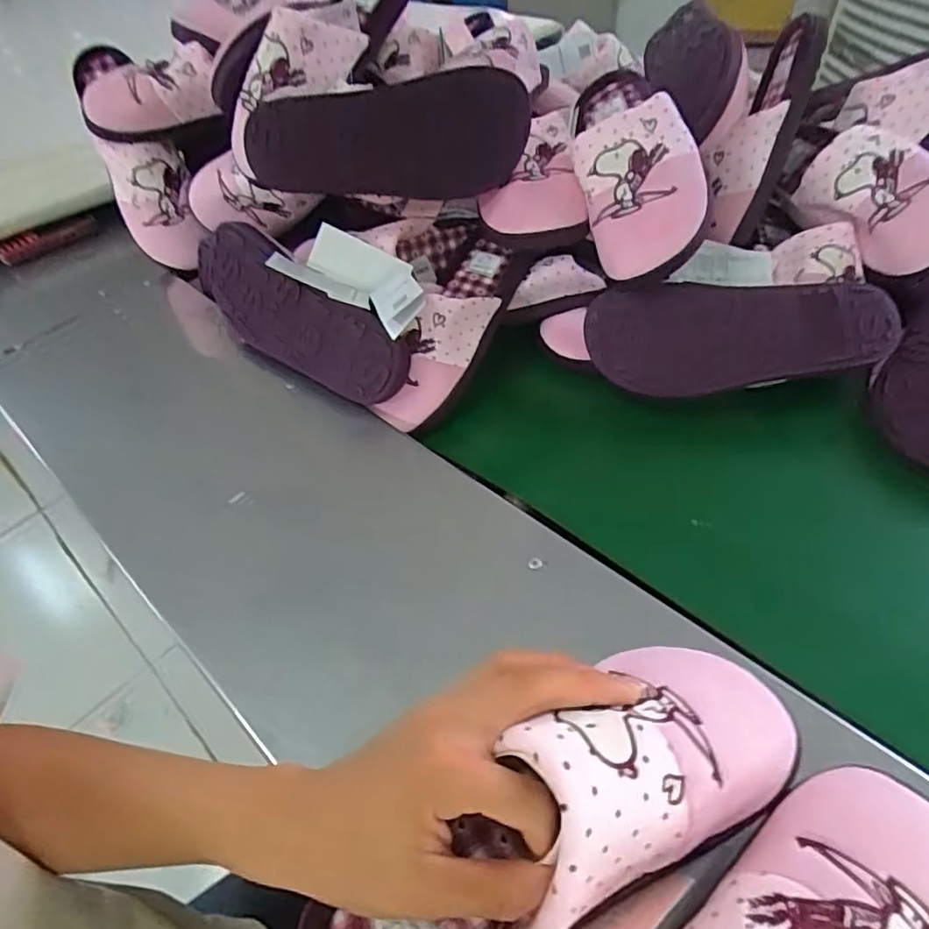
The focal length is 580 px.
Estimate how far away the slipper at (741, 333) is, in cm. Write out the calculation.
Opposite edges: (583, 337), (901, 337)
True span across the view: about 29.4 cm
Apparent span = 901 - 583 = 318 px
Distance = focal length * true span / apparent span = 580 * 29.4 / 318 = 53.6 cm
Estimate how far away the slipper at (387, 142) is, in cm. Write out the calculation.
Opposite edges: (249, 168), (531, 122)
True span across the view: about 27.0 cm
Apparent span = sqrt((531 - 249)^2 + (168 - 122)^2) = 286 px
Distance = focal length * true span / apparent span = 580 * 27.0 / 286 = 54.8 cm
